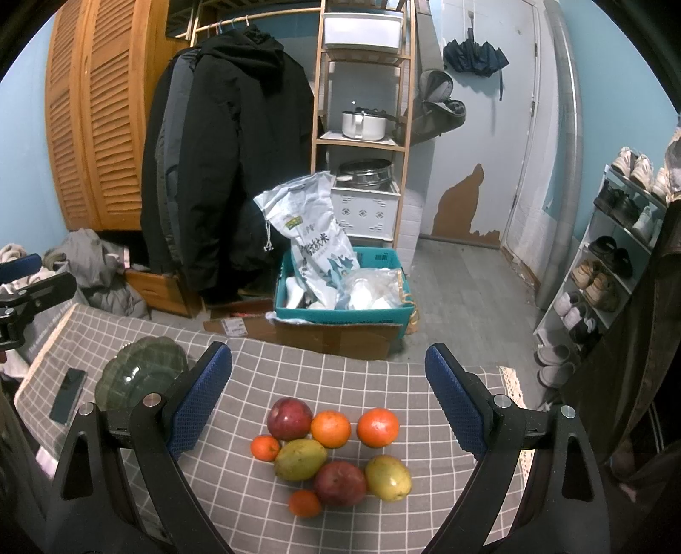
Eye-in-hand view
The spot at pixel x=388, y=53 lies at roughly 56.9 centimetres from the camera.
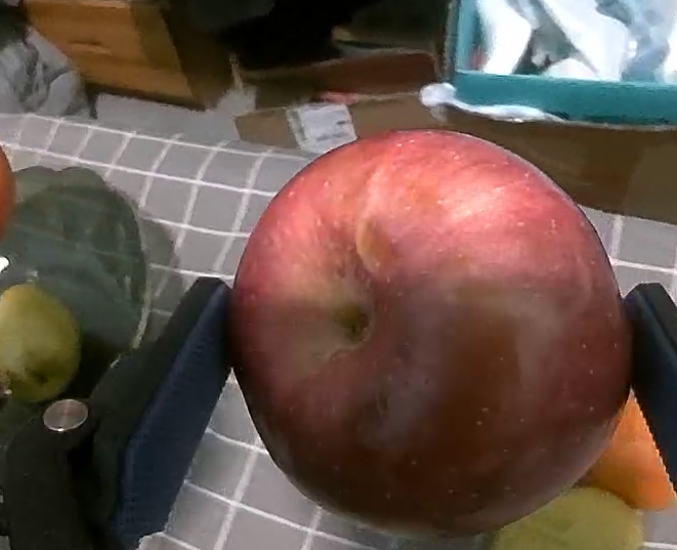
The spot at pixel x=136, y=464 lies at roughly 7.8 centimetres from the camera.
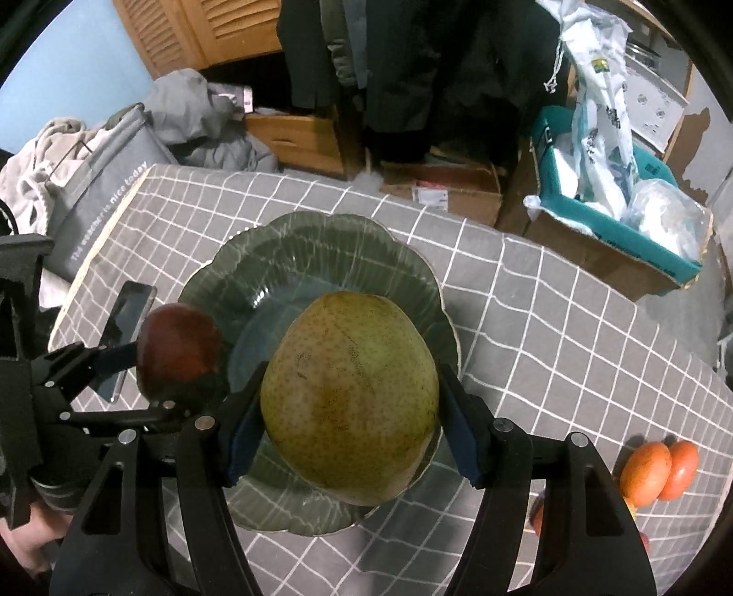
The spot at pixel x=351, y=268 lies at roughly 22.6 centimetres from the camera.
